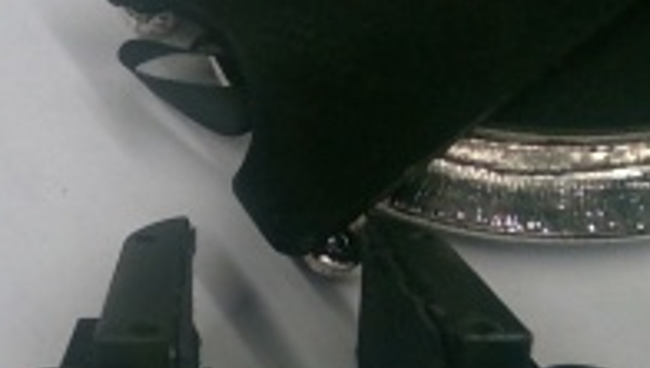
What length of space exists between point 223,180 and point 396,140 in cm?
3.0

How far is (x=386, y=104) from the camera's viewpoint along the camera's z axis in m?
0.115

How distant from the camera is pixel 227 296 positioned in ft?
0.375

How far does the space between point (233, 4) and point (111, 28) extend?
1.23 inches

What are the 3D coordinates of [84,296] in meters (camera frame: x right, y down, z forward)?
(-0.039, 0.018, 0.111)

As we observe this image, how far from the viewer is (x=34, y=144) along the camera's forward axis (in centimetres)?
12.3

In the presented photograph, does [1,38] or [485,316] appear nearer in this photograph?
[485,316]

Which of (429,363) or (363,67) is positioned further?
(363,67)

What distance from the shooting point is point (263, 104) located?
0.372 feet

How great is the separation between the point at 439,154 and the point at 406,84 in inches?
0.47

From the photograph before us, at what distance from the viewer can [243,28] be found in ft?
0.382

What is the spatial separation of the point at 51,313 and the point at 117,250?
15 mm

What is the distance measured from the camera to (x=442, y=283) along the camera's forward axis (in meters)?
0.081

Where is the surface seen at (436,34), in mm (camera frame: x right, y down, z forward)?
(17, -24, 120)

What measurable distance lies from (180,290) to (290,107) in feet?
0.147

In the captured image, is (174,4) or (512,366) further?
(174,4)

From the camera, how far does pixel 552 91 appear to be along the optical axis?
0.128m

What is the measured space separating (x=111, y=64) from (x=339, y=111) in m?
0.047

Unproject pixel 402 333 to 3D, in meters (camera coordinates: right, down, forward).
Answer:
(0.008, 0.016, 0.080)

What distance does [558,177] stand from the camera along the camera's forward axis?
0.125 metres

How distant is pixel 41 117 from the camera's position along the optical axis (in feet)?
0.411
